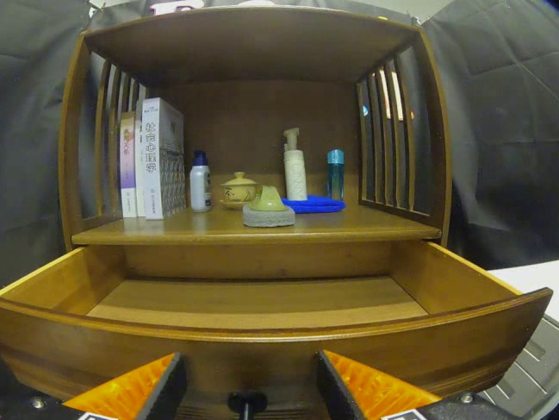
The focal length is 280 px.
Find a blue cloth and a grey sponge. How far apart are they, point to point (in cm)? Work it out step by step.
Blue cloth: pixel (315, 204), depth ≈ 52.3 cm
Grey sponge: pixel (258, 217), depth ≈ 39.6 cm
Gap in the image plane ≈ 12.0 cm
Depth gap = 52.3 - 39.6 = 12.7 cm
Total distance = √(gap in the image plane² + depth gap²) = √(12.0² + 12.7²) = 17.5 cm
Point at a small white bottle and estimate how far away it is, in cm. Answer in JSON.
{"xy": [201, 172], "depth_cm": 54.0}
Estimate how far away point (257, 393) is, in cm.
15.4
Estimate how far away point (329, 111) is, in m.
0.624
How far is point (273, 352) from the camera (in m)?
0.147
